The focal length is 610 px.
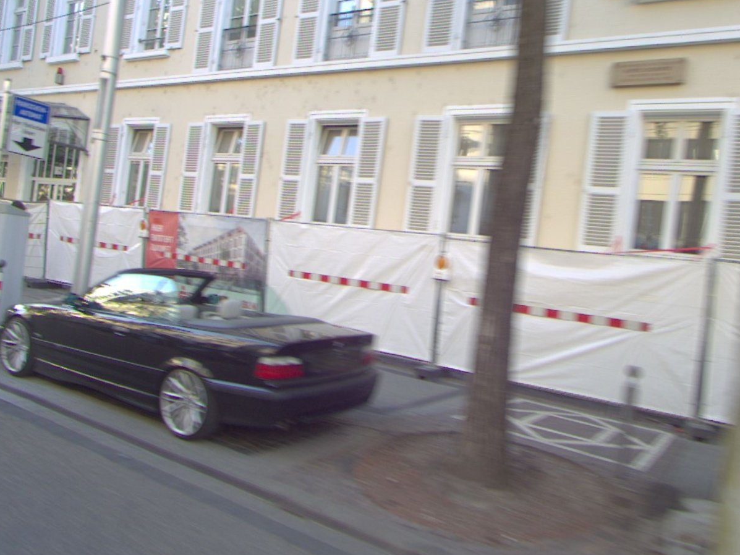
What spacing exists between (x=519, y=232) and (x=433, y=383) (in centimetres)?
433

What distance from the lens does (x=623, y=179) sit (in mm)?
8114

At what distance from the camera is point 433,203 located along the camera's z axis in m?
9.85

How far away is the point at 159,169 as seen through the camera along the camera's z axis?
46.0 ft

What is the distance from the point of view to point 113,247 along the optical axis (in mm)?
13471

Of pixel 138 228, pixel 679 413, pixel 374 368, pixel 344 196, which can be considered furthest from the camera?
pixel 138 228

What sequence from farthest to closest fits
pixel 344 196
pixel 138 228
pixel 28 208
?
pixel 28 208, pixel 138 228, pixel 344 196

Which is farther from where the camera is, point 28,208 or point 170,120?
point 28,208

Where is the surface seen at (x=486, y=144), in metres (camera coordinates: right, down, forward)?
(1.86, -2.04, 9.60)

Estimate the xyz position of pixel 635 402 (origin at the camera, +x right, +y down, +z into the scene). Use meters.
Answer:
(2.18, 0.98, 4.86)

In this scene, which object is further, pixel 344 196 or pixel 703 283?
pixel 344 196

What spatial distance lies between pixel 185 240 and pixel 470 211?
5.70 meters

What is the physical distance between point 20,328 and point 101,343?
1.59 metres

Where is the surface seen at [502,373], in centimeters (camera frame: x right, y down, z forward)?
(100, 69, 452)

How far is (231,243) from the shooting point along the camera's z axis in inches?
443

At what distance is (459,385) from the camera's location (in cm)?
835

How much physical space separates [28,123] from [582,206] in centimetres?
757

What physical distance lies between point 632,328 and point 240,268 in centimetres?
684

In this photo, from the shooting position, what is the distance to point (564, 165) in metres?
8.64

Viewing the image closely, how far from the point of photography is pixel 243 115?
41.6ft

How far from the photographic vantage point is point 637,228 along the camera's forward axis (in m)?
8.17

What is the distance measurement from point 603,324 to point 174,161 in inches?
398
